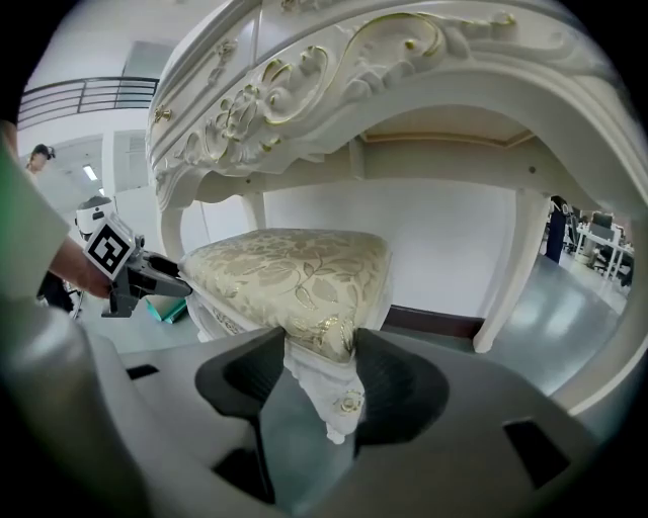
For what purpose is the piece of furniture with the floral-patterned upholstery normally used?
Sitting on

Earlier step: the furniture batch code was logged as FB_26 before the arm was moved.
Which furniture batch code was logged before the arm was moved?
FB_26

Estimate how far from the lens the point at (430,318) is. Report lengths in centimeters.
46.9

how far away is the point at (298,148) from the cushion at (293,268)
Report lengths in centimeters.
9.0

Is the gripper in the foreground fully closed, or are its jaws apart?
Jaws apart

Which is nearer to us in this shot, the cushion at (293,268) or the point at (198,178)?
cushion at (293,268)

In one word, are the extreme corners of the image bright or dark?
Dark

